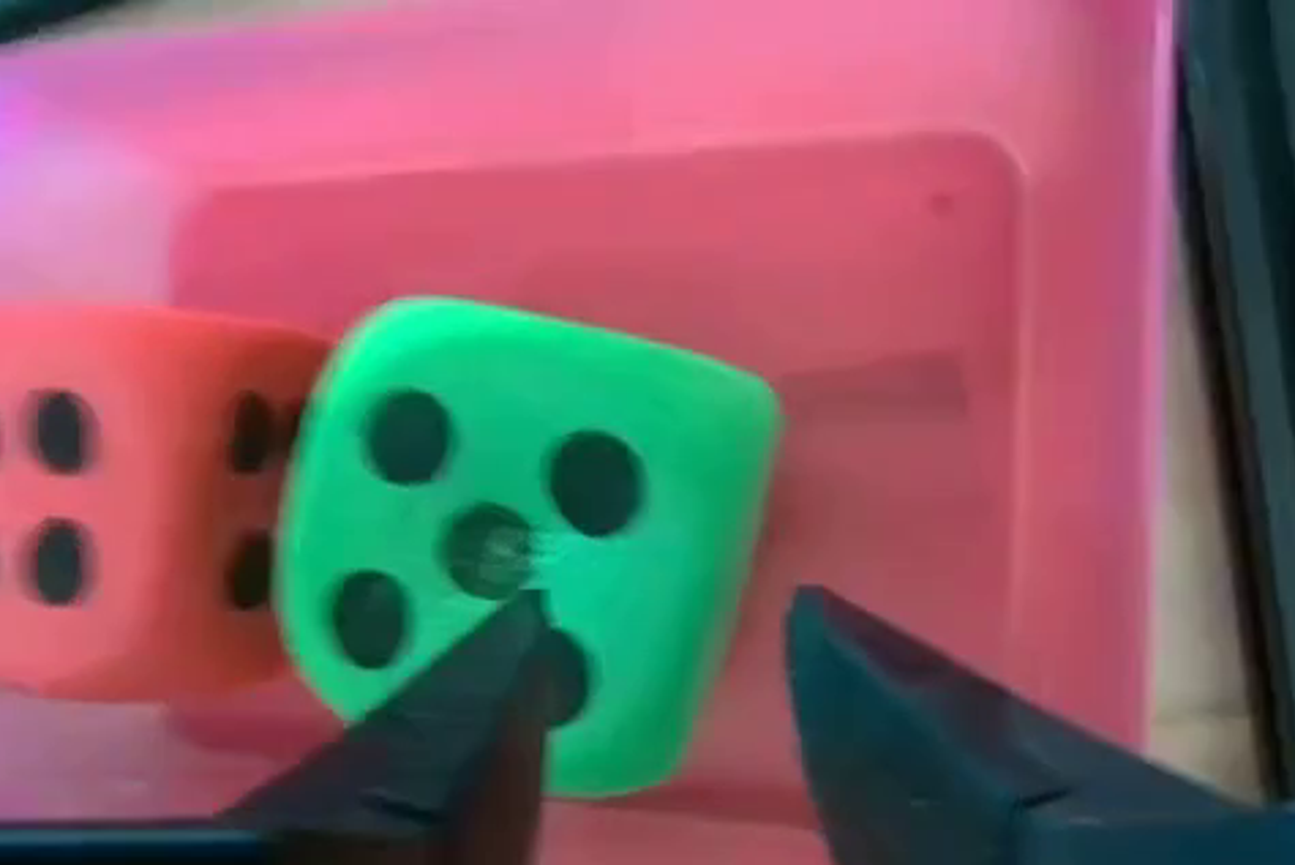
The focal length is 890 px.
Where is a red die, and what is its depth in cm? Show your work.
Position in the image: (94, 421)
Endpoints: (73, 696), (116, 310)
Span in pixels = sqrt((116 - 73)^2 + (696 - 310)^2) = 388 px
True span ≈ 7.5 cm
Distance from the camera = focal length * true span / span in pixels = 890 * 7.5 / 388 = 17.2 cm
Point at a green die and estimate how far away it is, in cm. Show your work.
Position in the image: (535, 451)
Endpoints: (290, 485), (733, 601)
Span in pixels = sqrt((733 - 290)^2 + (601 - 485)^2) = 458 px
True span ≈ 8.2 cm
Distance from the camera = focal length * true span / span in pixels = 890 * 8.2 / 458 = 15.9 cm
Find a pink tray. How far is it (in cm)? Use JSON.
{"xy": [832, 189], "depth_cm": 20.6}
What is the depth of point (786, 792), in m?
0.213
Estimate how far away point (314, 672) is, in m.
0.159
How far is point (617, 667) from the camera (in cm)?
15.1
